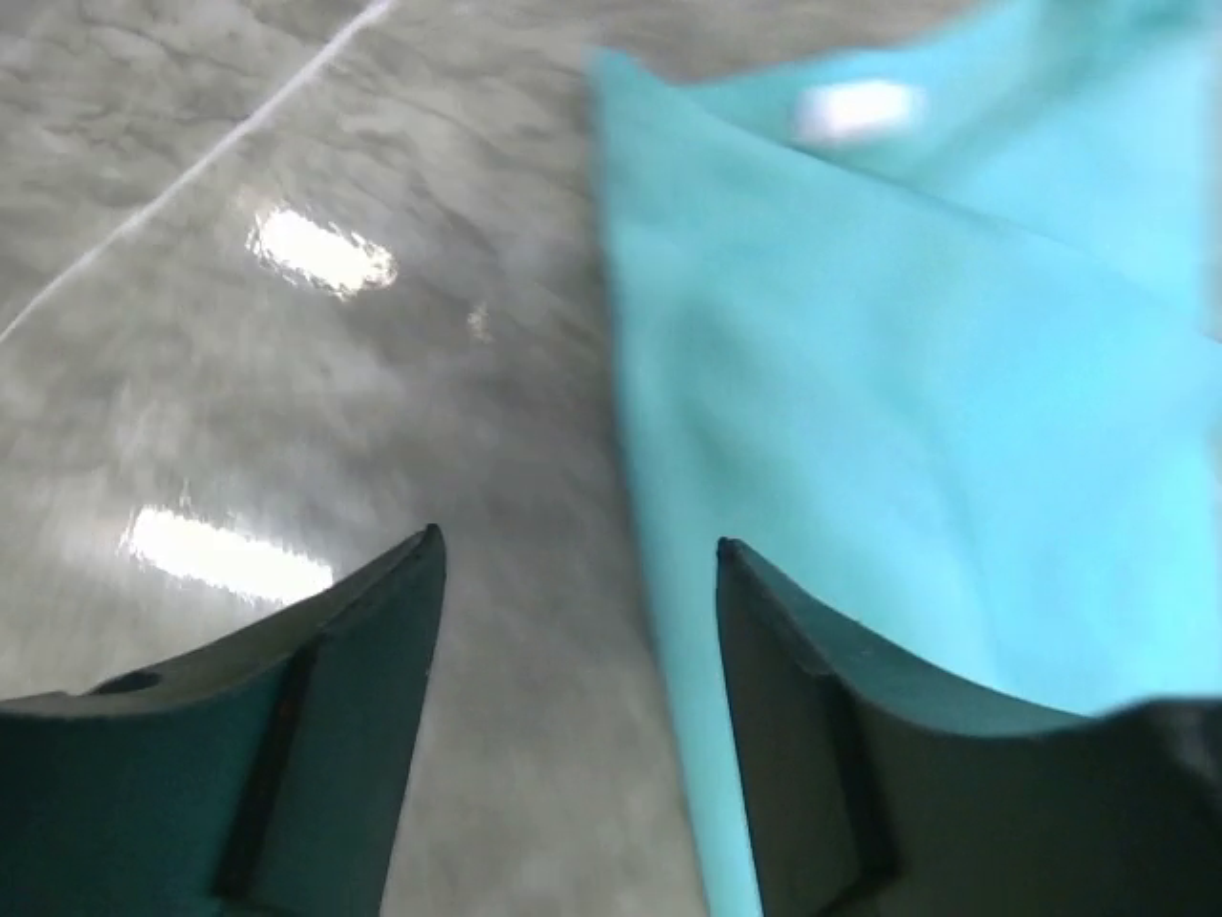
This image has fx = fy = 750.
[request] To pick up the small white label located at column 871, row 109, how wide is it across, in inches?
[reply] approximately 0.7 in
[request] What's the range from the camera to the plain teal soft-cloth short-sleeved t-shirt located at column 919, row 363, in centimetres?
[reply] approximately 24.2 cm
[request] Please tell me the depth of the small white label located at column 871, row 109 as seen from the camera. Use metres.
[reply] approximately 0.221 m
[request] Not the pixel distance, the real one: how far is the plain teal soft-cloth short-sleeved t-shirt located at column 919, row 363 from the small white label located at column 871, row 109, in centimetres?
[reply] approximately 7.9 cm
